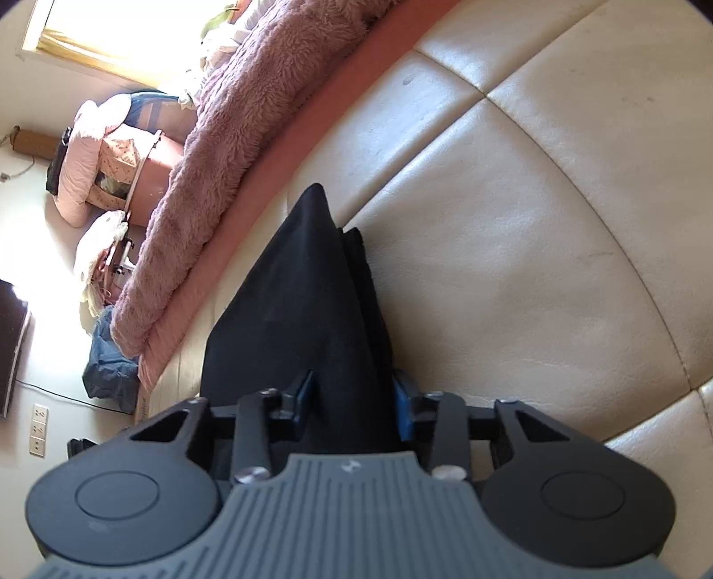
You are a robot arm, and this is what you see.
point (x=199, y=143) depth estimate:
40 centimetres
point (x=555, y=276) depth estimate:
11 centimetres
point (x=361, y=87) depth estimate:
28 centimetres
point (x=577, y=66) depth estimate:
11 centimetres
